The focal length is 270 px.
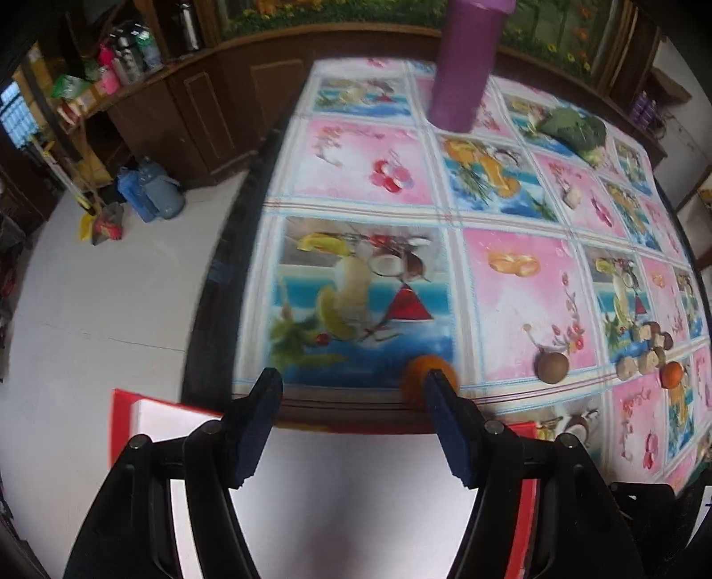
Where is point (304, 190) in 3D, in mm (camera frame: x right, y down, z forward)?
(-41, -93, 216)

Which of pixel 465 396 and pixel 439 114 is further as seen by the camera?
pixel 439 114

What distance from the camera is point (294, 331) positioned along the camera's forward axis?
17.2cm

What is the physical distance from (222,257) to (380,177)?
6.10 inches

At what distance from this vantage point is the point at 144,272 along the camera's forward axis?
105.9 centimetres

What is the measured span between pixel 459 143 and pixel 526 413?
0.921ft

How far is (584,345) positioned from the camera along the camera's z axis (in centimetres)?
17.0

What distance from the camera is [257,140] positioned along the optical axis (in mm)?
1166

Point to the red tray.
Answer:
(123, 417)

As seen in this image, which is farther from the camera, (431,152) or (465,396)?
(431,152)

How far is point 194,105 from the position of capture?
81.6cm

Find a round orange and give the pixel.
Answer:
(421, 379)

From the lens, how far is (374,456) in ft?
0.441

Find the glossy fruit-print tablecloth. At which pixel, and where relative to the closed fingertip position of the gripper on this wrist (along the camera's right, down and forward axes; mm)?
[512,290], offset (125, -44, 59)

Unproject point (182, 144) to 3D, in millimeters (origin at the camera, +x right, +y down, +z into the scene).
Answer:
(-805, -739, 953)

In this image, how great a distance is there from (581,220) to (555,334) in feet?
0.526

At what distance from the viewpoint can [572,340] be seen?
0.172m

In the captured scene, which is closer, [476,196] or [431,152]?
[476,196]

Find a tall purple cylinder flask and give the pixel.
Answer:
(463, 67)

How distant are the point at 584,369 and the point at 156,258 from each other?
1509 mm

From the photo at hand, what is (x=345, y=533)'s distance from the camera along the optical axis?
0.379 feet
